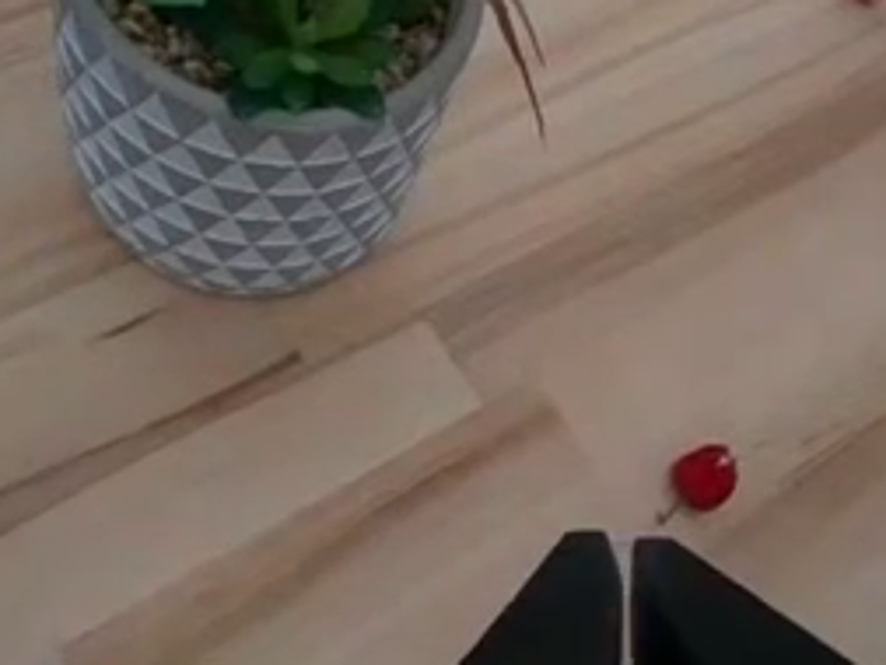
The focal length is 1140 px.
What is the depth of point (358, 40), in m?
0.328
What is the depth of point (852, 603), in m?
0.464
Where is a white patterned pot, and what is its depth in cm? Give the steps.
Location: (250, 204)
Opposite edges: (66, 128), (427, 147)
Span in pixels = √((427 - 66)² + (147 - 128)²) = 361 px
Physical span ≈ 11.9 cm
Distance from the camera = focal length × physical span / span in pixels = 1140 × 11.9 / 361 = 37.6 cm
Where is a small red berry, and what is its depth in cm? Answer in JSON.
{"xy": [702, 477], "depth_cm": 44.9}
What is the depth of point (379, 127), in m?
0.338
